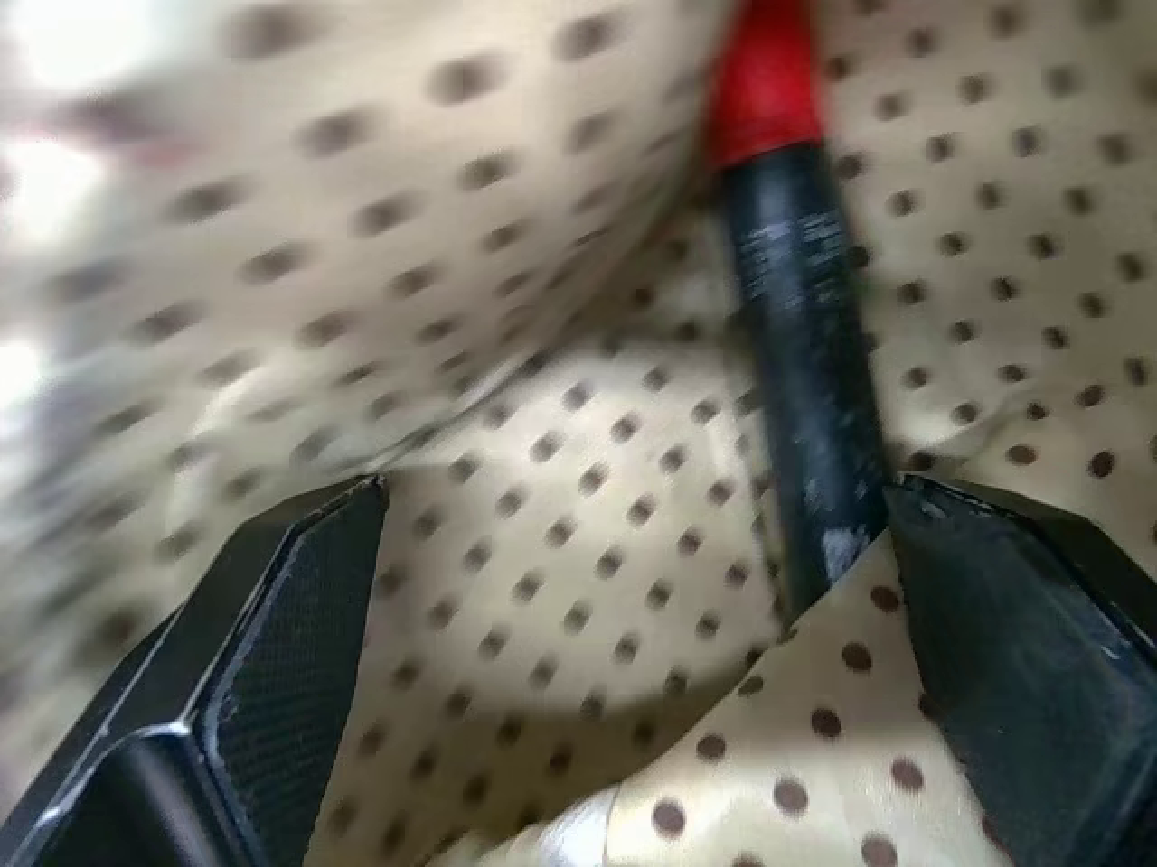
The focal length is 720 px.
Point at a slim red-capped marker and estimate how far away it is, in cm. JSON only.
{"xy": [807, 362], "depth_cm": 9.8}
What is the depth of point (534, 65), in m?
0.064
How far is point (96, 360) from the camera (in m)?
0.069
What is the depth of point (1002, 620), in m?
0.074
